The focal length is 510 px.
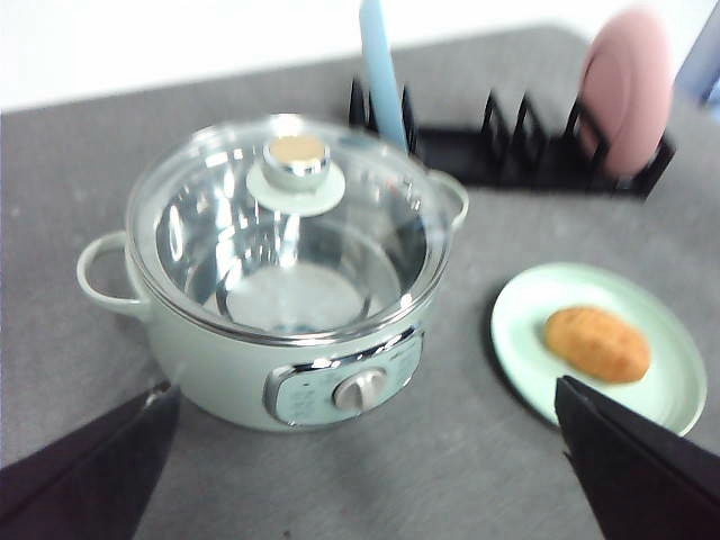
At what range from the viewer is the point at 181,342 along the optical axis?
0.34 metres

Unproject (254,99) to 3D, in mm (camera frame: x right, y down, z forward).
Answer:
(-177, -252, 759)

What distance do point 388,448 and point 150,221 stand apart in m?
0.26

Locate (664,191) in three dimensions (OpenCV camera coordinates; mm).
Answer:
(411, -110, 730)

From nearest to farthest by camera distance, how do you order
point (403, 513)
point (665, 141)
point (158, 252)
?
point (158, 252), point (403, 513), point (665, 141)

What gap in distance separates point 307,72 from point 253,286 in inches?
19.32

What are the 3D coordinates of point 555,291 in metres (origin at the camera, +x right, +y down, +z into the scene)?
(0.198, 0.025, 0.562)

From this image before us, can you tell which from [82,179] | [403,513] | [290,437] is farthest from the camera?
[82,179]

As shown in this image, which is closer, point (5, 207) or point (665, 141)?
point (5, 207)

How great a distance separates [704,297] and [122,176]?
0.70 m

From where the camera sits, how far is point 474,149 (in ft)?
2.41

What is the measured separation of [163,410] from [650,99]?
621 millimetres

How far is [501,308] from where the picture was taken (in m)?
0.52

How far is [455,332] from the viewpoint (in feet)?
1.69

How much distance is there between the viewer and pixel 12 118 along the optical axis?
2.163 ft

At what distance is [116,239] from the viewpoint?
37.9 centimetres

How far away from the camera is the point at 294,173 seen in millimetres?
340

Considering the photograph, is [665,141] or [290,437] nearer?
[290,437]

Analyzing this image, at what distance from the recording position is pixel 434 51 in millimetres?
946

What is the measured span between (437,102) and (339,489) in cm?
62.4

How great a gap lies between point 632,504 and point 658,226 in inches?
26.80

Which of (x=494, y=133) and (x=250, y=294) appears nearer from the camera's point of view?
(x=250, y=294)

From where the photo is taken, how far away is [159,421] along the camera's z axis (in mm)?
97
